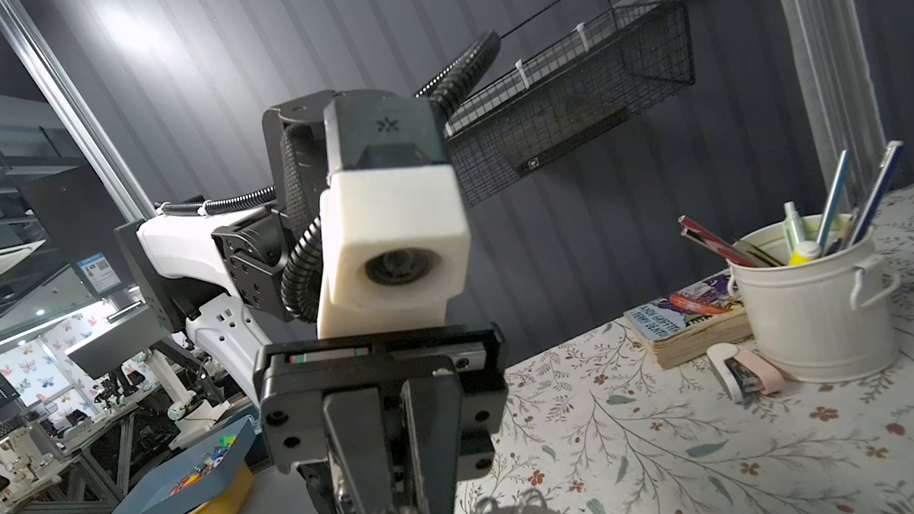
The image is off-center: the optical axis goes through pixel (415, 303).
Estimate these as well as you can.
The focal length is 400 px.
Using the camera axes x right, y down, z forward, what are the x, y, z coordinates of the book in mm?
Answer: [354, 20, 475]
x, y, z in mm of the small pink stapler relative to the camera (x right, y down, z forward)?
Answer: [335, 66, 383]
